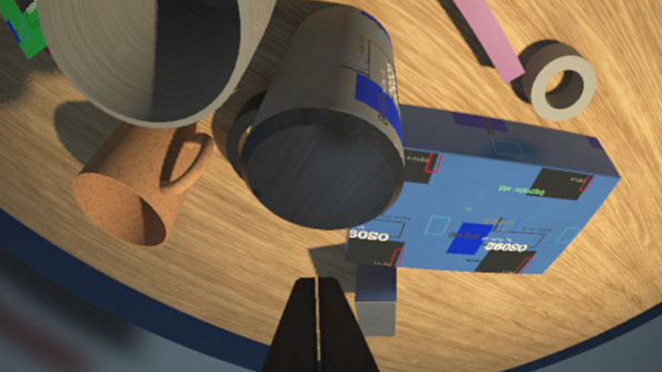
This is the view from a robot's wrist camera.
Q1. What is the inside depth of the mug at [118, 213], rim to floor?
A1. 89 millimetres

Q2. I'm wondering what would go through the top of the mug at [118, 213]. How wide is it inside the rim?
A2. 81 millimetres

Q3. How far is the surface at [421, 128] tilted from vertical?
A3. 0°

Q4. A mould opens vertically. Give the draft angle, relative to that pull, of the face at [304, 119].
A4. 46°

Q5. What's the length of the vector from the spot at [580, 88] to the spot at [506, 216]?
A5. 110 millimetres

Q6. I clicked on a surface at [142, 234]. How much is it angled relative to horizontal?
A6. 89°

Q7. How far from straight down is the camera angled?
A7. 47°

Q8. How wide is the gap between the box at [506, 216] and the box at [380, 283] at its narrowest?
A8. 27 millimetres

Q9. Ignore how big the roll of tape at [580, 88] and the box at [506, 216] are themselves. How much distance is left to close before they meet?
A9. 18 millimetres

